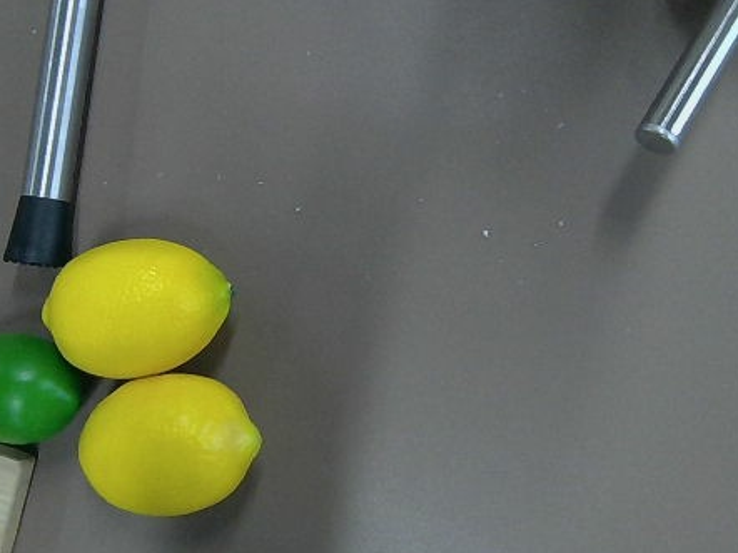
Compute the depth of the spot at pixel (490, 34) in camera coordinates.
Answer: 0.398 meters
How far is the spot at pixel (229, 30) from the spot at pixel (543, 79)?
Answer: 0.166 meters
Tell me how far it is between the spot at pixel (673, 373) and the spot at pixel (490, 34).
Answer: 0.192 meters
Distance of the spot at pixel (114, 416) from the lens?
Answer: 0.349 meters
